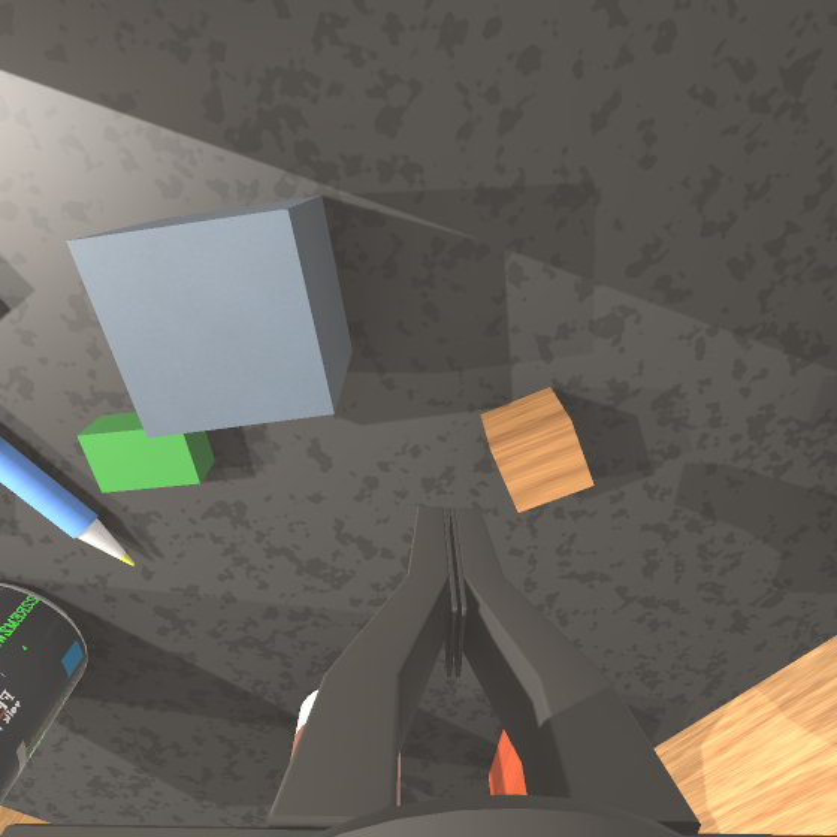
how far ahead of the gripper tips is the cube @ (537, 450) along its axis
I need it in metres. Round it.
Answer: 0.06 metres
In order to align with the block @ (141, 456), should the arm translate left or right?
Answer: left
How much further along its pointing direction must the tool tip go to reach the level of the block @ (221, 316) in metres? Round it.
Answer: 0.03 metres
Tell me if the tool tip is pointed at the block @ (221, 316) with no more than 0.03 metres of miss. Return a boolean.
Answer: false
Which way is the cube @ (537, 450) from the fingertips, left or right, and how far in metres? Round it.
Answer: 0.03 metres to the right
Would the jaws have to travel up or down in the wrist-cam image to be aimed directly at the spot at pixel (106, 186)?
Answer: up
